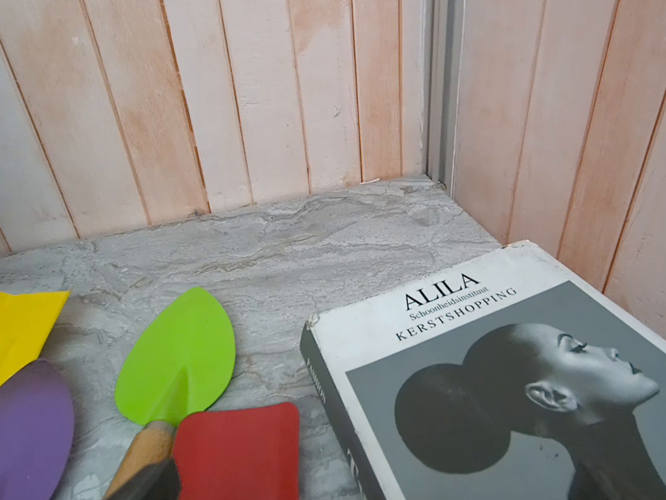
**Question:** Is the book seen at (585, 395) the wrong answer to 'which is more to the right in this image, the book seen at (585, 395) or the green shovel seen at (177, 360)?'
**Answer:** no

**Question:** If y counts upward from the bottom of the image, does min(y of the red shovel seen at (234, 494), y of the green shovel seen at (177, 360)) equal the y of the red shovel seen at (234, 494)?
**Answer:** yes

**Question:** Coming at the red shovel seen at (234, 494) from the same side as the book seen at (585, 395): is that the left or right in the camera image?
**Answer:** right

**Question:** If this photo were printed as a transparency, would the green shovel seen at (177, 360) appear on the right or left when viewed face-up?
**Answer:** left

